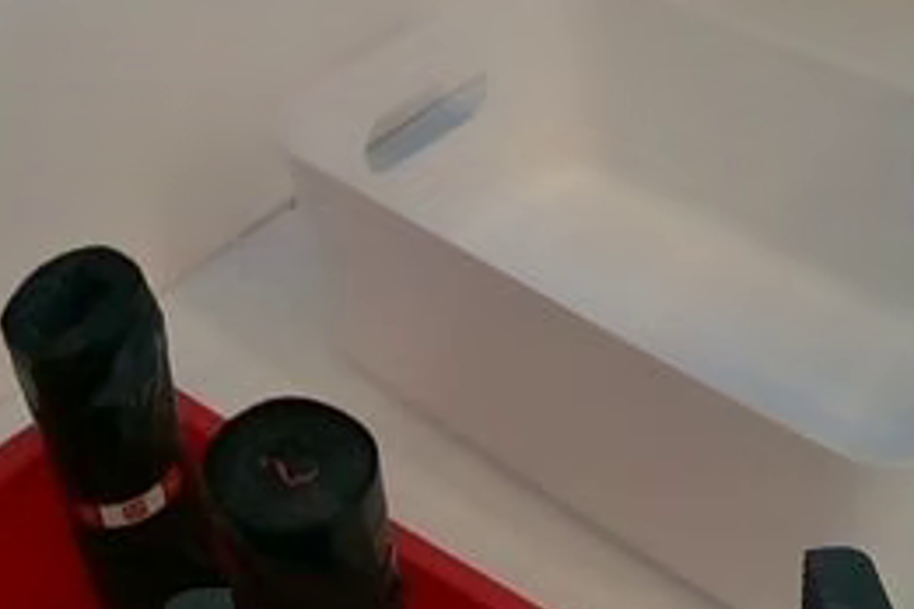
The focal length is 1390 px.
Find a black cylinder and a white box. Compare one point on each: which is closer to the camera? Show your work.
Black cylinder: pixel (299, 505), depth ≈ 34.1 cm
White box: pixel (635, 236), depth ≈ 67.4 cm
Compare the depths: 34.1 < 67.4
Closer to the camera: black cylinder
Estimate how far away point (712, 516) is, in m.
0.469
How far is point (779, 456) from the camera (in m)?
0.428
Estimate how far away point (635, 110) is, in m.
0.672
